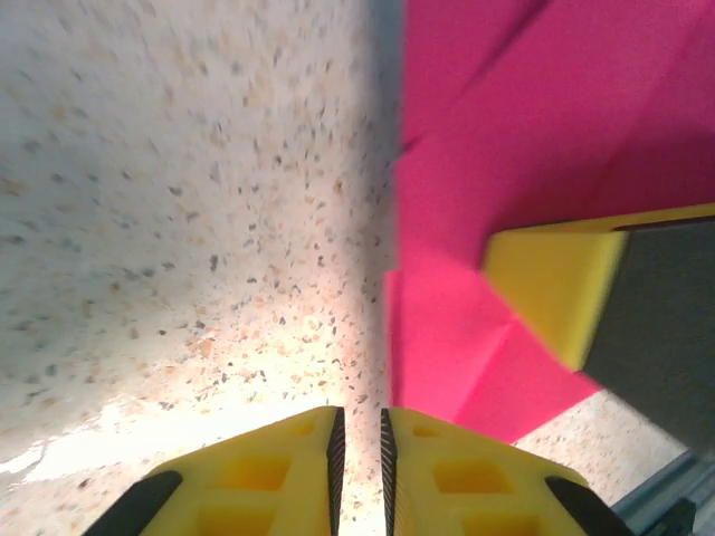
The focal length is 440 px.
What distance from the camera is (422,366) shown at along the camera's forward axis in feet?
0.50

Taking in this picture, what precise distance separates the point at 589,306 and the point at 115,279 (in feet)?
0.37

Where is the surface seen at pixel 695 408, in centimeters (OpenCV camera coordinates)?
(7.3, 3.0, 9.3)

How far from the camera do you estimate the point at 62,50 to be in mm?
96

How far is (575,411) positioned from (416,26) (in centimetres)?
25.0

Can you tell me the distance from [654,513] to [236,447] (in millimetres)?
479

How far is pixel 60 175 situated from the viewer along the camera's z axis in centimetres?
9.9

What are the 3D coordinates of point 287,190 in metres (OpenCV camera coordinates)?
(-0.021, -0.024, 0.133)

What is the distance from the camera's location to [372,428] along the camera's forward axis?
0.552 ft

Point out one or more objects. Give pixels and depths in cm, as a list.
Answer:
- creased paper (503,168): 13.0 cm

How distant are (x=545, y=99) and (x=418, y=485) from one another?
0.12m

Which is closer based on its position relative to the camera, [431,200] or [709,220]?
[709,220]

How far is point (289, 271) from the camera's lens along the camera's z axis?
13.8 centimetres

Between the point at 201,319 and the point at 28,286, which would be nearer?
the point at 28,286

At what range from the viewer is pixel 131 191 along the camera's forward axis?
4.25 inches

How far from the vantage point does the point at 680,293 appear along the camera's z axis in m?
0.09

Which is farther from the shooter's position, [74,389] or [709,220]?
[74,389]

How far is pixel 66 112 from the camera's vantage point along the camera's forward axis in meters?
0.10
